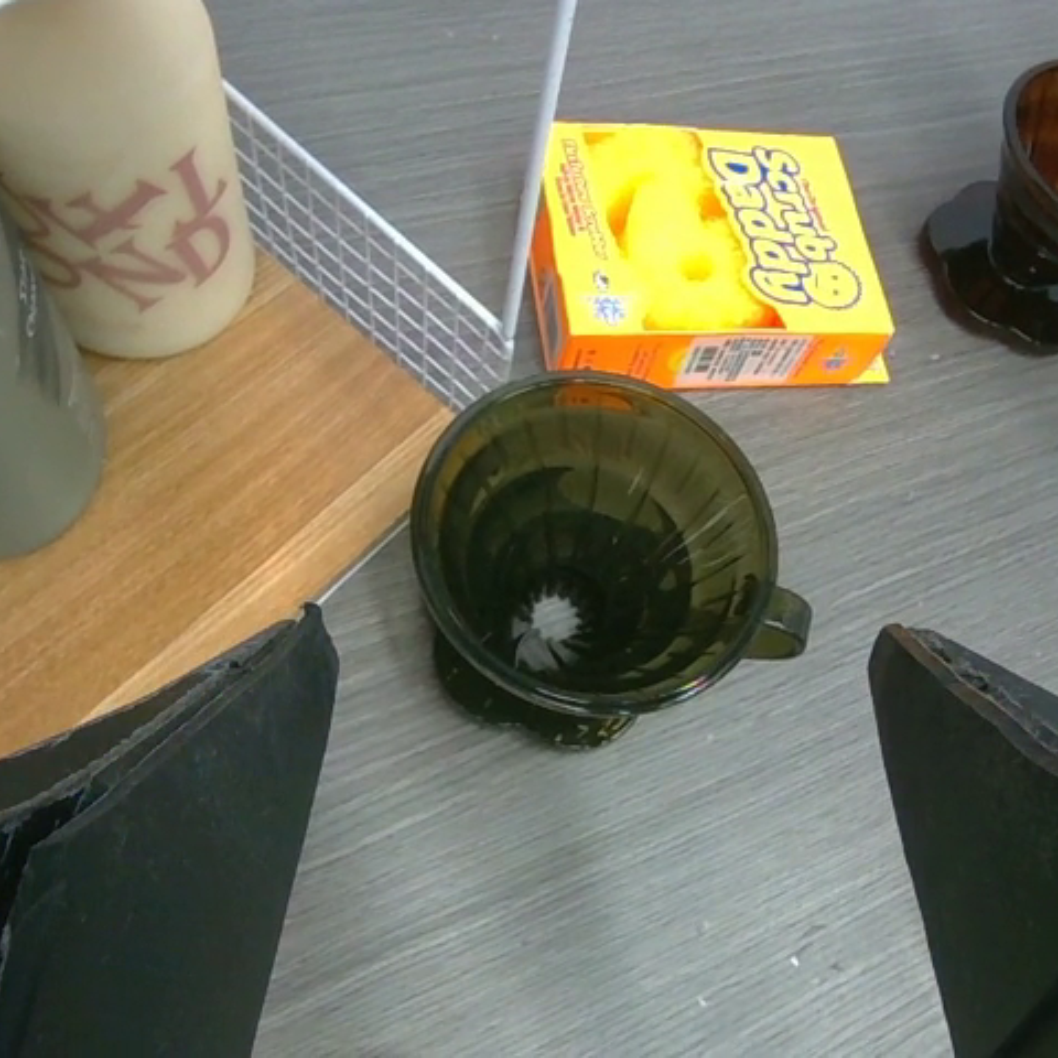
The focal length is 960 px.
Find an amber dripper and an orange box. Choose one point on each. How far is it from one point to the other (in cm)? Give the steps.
Amber dripper: pixel (1052, 241), depth ≈ 39.2 cm
Orange box: pixel (741, 303), depth ≈ 37.0 cm
Offset across the image ≈ 13.5 cm
Depth offset = 39.2 − 37.0 = 2.2 cm
Straight-line distance = √(offset across the image² + depth offset²) = √(13.5² + 2.2²) = 13.7 cm
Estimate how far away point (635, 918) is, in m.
0.311
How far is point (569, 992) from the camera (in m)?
0.298
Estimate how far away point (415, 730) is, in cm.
31.8
